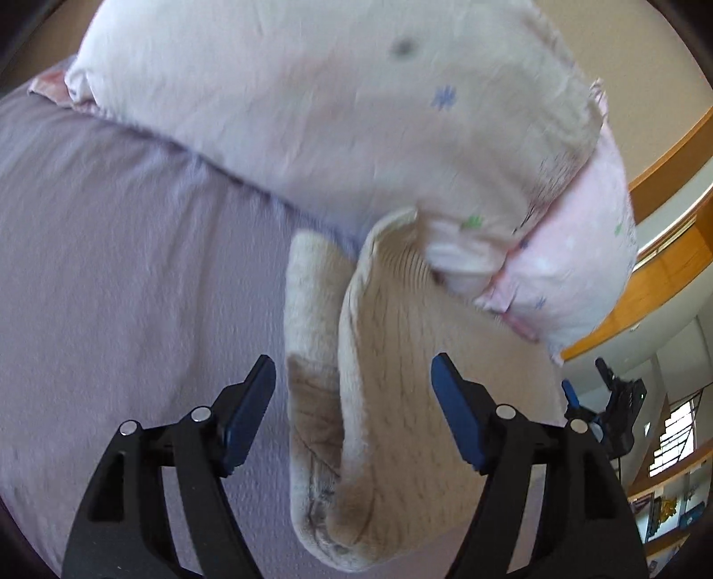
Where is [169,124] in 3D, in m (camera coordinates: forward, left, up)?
(0.121, 0.120, 0.107)

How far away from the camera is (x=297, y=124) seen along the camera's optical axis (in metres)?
0.140

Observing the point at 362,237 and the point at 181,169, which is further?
the point at 362,237

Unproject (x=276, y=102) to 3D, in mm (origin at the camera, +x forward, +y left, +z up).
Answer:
(127, 45, 109)

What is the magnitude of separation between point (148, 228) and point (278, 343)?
0.104 metres

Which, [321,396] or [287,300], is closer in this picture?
[321,396]

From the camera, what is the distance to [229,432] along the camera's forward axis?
0.210 feet

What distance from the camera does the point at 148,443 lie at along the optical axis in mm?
56

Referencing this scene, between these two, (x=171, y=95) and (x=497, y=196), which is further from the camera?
(x=497, y=196)

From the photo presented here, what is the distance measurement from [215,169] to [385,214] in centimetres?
13.3

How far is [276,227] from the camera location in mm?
189

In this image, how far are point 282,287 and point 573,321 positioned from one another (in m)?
0.527

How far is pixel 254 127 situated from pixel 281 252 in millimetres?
87

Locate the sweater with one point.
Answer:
(392,401)

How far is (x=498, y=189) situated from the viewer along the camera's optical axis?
0.675 ft

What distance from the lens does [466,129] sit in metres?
0.160

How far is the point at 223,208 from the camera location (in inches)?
6.47

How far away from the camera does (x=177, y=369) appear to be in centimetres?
10.4
